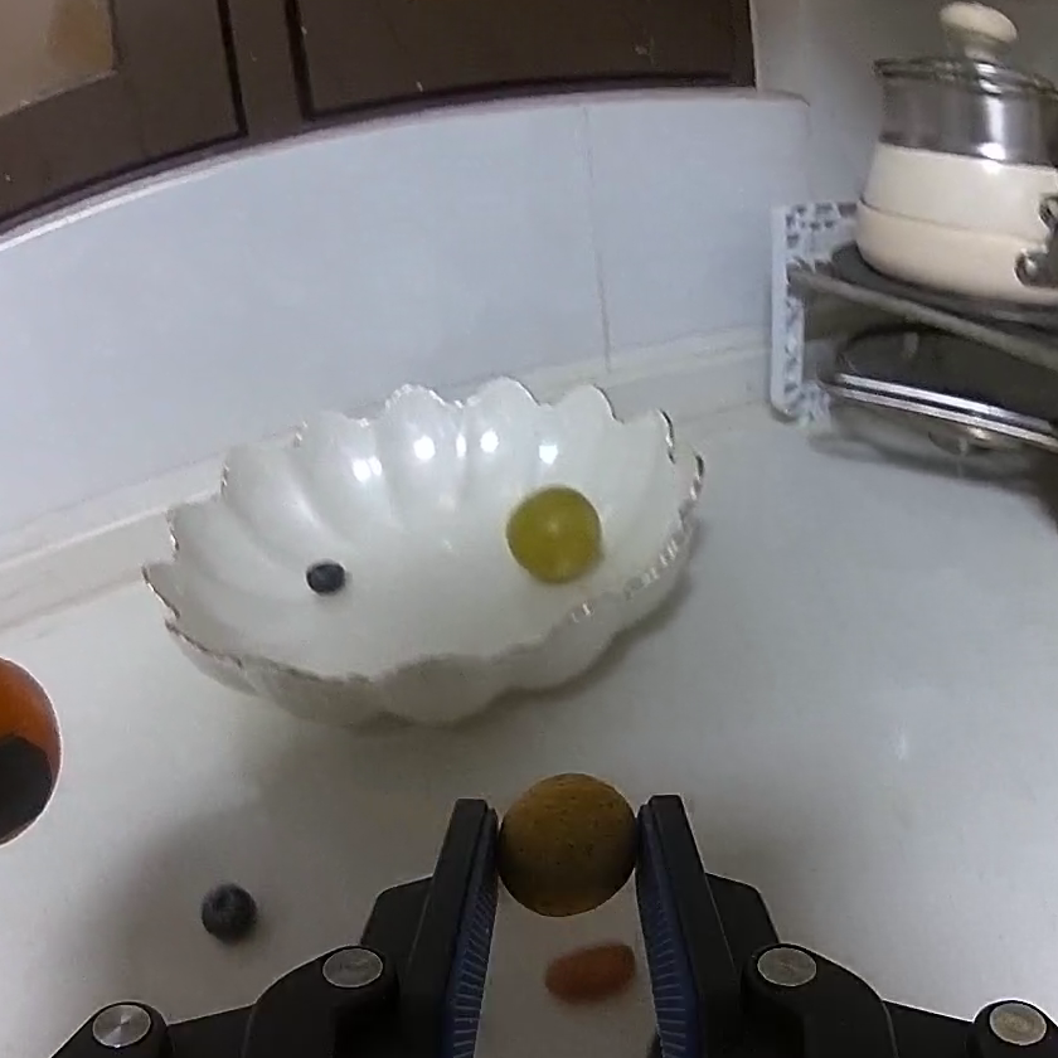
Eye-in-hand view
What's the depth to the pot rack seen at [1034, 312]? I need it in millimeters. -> 361
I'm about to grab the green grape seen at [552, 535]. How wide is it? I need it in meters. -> 0.050
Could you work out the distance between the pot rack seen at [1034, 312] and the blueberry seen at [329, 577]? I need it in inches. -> 16.9
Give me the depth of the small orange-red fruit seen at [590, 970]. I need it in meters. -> 0.229
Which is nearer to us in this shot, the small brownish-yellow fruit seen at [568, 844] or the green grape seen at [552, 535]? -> small brownish-yellow fruit
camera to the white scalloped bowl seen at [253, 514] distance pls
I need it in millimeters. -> 436
